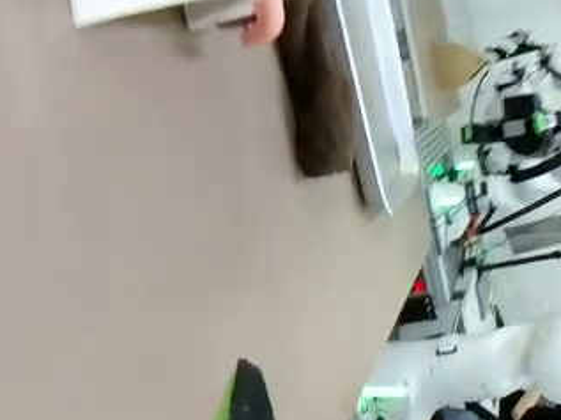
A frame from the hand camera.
1. is the spot at x=315, y=84 nearer to camera compared to the spot at x=282, y=318
Return a boolean.
False
2. Estimate how far from the lens the spot at x=199, y=64 is.
0.418 m
3. Is the spot at x=105, y=96 more remote from the camera than the spot at x=50, y=353? Return a boolean.
True
4. What is the depth value of the spot at x=276, y=61?
0.549 m
